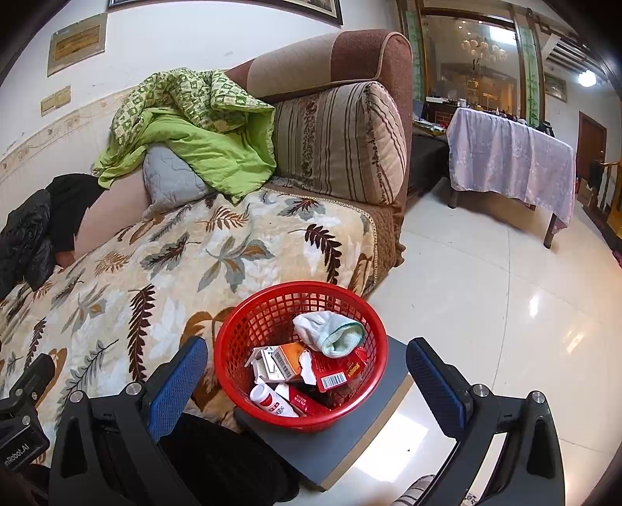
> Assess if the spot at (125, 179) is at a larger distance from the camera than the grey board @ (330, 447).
Yep
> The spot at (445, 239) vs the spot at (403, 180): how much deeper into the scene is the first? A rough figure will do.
60 centimeters
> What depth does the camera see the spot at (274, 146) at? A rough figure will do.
76 centimeters
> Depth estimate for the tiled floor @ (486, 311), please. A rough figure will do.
77 centimeters
